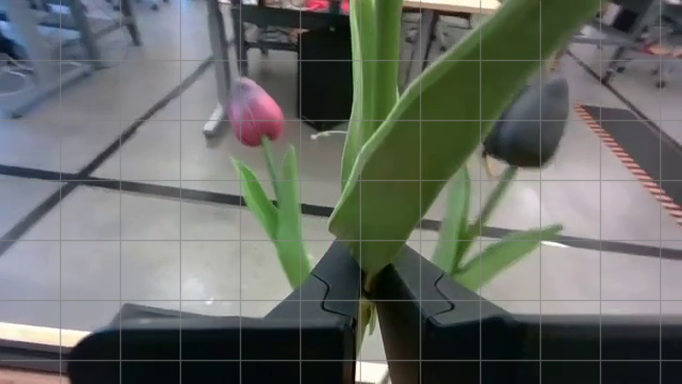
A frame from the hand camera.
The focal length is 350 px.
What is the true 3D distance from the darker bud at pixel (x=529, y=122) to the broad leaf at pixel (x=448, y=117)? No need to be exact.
0.1 metres
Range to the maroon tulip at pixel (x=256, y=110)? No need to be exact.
0.2 metres
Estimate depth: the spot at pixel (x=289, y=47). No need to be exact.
2.6 metres
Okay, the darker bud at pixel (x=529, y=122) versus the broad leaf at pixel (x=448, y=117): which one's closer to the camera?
the broad leaf
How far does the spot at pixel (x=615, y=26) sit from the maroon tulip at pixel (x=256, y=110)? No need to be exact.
4.4 metres
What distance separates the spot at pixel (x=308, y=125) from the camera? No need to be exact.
2.3 metres
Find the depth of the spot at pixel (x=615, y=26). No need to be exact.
3.3 metres
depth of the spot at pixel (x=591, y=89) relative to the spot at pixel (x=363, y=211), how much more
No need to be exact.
3.0 metres
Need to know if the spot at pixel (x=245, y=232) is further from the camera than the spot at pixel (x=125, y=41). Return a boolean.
false
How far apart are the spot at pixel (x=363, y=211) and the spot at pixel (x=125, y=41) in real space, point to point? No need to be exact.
3.9 metres
